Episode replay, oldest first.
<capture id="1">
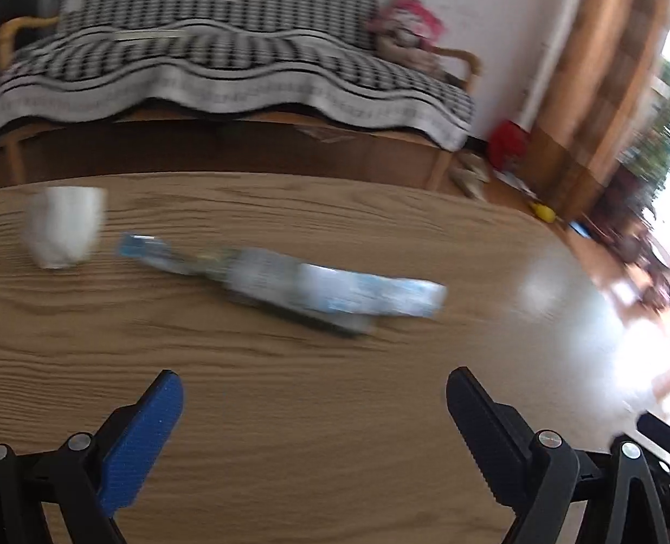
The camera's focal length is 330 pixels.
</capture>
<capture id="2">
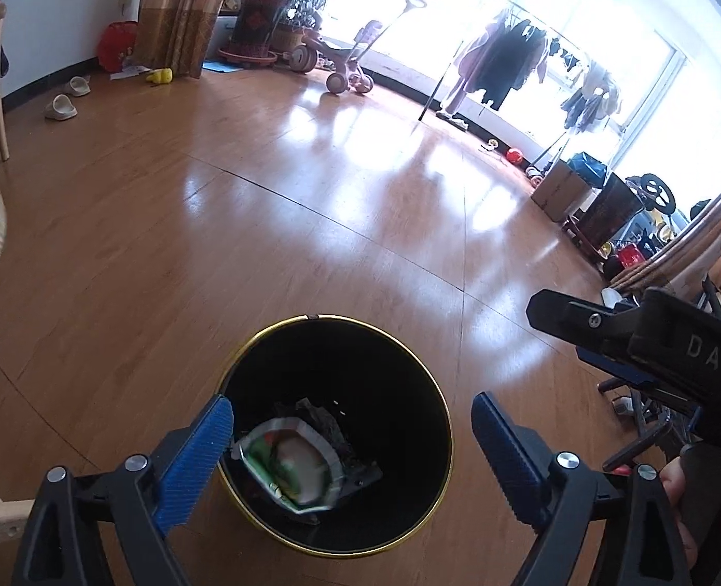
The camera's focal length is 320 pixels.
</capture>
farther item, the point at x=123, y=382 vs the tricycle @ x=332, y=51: tricycle @ x=332, y=51
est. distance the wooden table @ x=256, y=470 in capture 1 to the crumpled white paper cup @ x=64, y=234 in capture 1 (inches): 7.9
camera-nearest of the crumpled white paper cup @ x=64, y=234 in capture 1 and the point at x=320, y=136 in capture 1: crumpled white paper cup @ x=64, y=234 in capture 1
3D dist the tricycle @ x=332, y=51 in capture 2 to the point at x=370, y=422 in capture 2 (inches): 87.0
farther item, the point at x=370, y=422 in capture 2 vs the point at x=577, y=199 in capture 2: point at x=577, y=199 in capture 2
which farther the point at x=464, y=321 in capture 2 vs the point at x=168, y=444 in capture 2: point at x=464, y=321 in capture 2
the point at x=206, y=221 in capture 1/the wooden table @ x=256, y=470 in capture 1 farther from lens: point at x=206, y=221 in capture 1
